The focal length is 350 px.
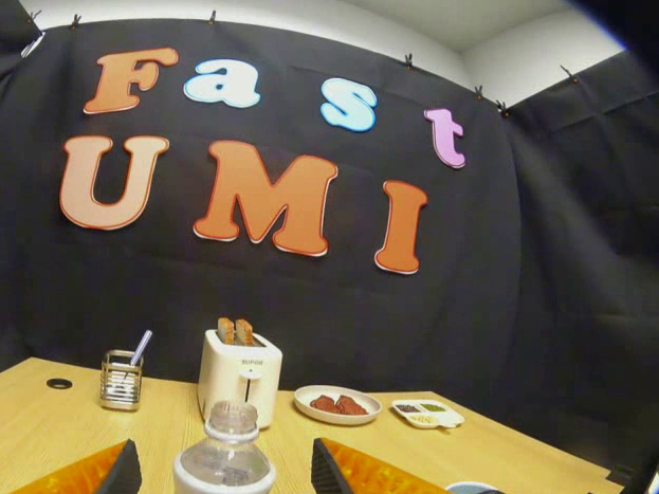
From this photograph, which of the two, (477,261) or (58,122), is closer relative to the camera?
(58,122)

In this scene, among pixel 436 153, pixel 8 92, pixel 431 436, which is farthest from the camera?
pixel 436 153

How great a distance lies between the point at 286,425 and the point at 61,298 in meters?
0.62

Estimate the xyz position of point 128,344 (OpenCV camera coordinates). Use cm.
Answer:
(-45.9, 25.3, 67.3)

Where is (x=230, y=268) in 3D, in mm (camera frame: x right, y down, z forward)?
(-230, 55, 783)

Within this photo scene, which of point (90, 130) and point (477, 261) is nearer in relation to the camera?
point (90, 130)

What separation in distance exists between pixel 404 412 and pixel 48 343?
844mm

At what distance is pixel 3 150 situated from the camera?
0.60 metres

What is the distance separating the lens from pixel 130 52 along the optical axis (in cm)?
82.2

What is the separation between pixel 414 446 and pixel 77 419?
0.53 meters

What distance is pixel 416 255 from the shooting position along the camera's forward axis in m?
1.01

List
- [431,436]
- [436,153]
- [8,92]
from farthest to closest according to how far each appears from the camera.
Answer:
[436,153], [8,92], [431,436]

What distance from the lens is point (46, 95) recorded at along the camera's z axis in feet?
2.23

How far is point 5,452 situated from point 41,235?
2.112ft

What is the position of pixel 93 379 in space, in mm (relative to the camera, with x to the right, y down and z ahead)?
(-456, 295, 520)

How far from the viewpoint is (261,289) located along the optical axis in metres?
0.80

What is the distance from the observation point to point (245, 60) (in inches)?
37.44

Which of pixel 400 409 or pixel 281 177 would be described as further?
pixel 281 177

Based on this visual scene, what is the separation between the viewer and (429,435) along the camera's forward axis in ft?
1.70

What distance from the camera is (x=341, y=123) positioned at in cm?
99.8

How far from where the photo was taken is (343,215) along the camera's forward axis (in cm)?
92.6

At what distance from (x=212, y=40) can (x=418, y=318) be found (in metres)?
1.21

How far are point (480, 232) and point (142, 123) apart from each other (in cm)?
113.1
